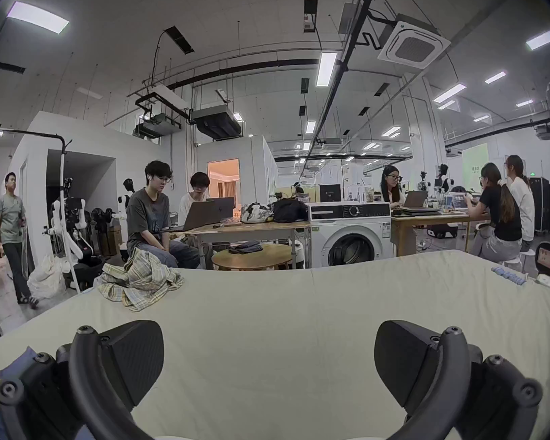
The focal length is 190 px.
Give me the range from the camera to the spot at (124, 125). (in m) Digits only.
3.94
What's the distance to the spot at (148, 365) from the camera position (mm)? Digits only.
62
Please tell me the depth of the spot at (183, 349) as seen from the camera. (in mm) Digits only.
334
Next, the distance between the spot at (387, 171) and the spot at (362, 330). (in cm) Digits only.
196
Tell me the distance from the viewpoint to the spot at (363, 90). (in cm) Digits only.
591
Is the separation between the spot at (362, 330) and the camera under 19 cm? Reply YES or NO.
NO.
